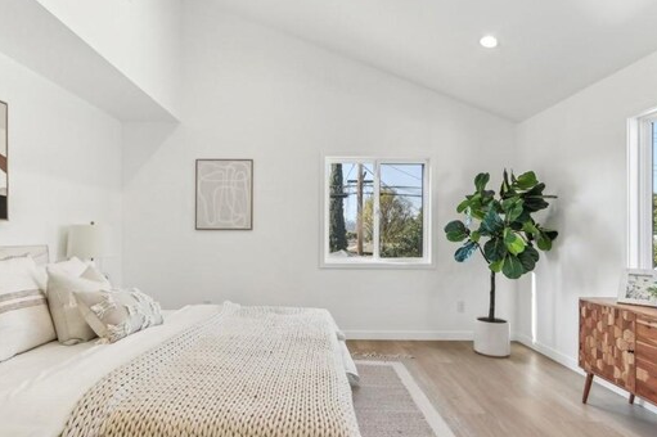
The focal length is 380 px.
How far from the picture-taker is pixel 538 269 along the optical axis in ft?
12.8

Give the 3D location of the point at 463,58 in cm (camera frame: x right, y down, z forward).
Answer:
(120, -142, 349)

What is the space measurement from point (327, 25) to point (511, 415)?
362 centimetres

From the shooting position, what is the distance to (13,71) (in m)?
2.59

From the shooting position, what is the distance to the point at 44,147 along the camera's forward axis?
288cm

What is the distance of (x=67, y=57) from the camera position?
8.49 ft

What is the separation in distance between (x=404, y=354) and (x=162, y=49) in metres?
3.69

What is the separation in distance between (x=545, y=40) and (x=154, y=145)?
3734 millimetres

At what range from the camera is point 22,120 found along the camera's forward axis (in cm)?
266

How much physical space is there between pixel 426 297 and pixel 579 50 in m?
2.57

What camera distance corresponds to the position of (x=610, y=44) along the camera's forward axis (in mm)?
2726

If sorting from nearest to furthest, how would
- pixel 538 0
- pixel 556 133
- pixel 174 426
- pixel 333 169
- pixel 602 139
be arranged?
1. pixel 174 426
2. pixel 538 0
3. pixel 602 139
4. pixel 556 133
5. pixel 333 169

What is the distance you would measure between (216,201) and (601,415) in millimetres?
3730

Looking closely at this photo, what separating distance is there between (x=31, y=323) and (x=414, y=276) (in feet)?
11.0

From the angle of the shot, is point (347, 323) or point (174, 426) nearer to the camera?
point (174, 426)

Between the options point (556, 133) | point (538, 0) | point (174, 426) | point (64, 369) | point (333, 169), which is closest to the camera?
point (174, 426)

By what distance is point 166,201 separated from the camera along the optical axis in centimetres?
414

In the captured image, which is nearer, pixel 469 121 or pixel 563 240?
pixel 563 240

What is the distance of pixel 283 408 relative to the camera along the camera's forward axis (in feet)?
3.95

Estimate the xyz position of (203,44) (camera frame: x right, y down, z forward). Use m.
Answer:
(-1.36, -1.88, 4.24)

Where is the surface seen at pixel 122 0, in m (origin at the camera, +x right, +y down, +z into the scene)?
(-1.52, -1.60, 2.89)

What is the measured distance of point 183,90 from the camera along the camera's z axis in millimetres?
4197

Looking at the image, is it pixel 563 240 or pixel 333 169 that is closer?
pixel 563 240
